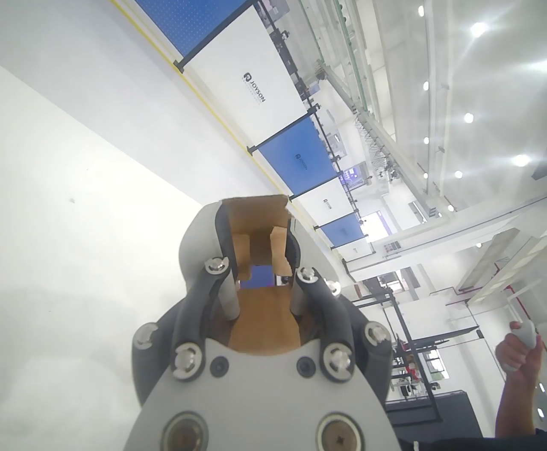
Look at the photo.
[INFO] the spot at x=478, y=70 compared to the spot at x=227, y=360, nearer: the spot at x=227, y=360
[INFO] the spot at x=413, y=200 depth: 5.92m
[INFO] camera-to-spot at x=253, y=40 distance: 2.22m
[INFO] closer one (the spot at x=314, y=172, the spot at x=189, y=16): the spot at x=189, y=16
[INFO] depth reading for the spot at x=339, y=71: 4.75m
